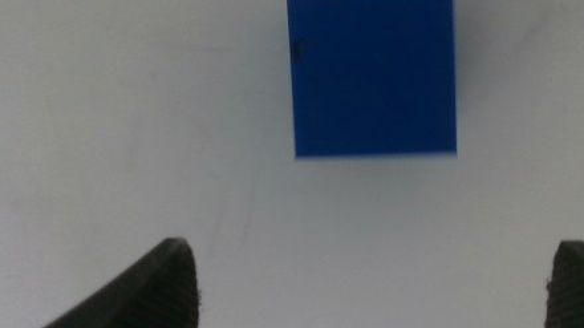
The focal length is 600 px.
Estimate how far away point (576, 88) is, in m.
0.225
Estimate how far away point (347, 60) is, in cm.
17.8
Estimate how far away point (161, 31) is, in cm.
23.3
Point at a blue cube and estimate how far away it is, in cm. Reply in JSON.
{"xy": [370, 35], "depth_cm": 17.7}
